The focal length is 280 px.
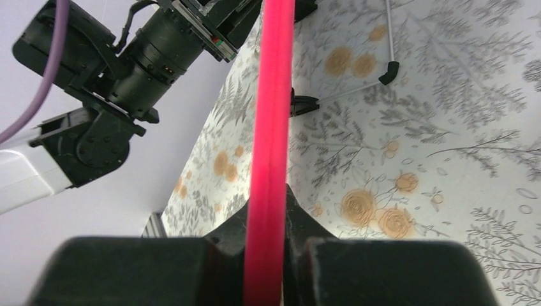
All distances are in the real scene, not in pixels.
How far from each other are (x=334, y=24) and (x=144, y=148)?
44.9 centimetres

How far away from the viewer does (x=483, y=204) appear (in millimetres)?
210

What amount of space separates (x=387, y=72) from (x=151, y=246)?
307 mm

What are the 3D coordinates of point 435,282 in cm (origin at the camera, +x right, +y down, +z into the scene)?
(1.8, 1.4, 3.0)

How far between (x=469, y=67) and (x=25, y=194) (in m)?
0.41

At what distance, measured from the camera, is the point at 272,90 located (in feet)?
0.22

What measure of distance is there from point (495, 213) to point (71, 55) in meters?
0.37

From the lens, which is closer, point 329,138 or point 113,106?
point 113,106

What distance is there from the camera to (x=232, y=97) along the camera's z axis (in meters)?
0.51

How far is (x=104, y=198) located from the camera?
0.60m

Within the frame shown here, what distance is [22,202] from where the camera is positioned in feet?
0.81

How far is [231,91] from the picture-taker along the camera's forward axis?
520 mm

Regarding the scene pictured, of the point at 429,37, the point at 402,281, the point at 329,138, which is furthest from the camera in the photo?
the point at 329,138

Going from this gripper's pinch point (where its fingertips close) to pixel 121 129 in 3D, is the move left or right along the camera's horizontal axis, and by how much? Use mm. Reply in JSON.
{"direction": "left", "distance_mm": 153}

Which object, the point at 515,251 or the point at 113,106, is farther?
the point at 113,106

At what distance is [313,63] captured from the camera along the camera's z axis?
37.5cm

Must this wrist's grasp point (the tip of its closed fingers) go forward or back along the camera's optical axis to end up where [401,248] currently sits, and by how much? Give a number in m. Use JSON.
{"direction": "back", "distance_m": 0.116}

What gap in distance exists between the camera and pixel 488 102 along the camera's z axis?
8.70 inches

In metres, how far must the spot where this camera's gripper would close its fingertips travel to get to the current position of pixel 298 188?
0.20

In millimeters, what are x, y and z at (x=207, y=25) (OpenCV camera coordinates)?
(-59, -118, 247)

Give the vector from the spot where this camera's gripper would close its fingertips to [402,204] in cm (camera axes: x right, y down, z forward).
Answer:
(12.1, 2.7, 10.4)

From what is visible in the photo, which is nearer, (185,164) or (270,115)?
(270,115)

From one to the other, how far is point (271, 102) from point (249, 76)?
0.44 m

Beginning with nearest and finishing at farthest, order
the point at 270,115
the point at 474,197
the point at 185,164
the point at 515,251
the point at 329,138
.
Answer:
the point at 270,115 → the point at 515,251 → the point at 474,197 → the point at 329,138 → the point at 185,164

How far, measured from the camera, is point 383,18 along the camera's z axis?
31.0 cm

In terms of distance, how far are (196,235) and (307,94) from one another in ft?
1.06

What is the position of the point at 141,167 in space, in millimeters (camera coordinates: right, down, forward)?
(-290, 25, 607)
